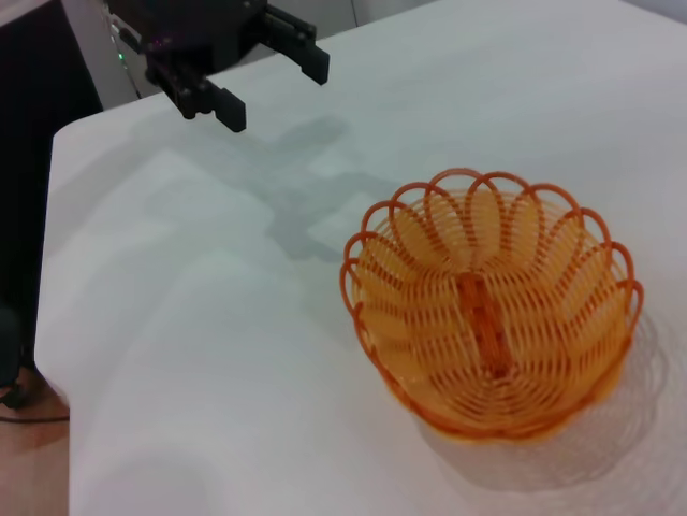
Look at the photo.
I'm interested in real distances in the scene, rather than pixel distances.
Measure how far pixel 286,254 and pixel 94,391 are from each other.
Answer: 15.3 centimeters.
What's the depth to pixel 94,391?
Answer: 39.2 centimeters.
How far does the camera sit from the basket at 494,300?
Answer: 34.8 centimeters.
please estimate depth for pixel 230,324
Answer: 41.8 centimeters.
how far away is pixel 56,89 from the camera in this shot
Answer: 122.4 centimeters.
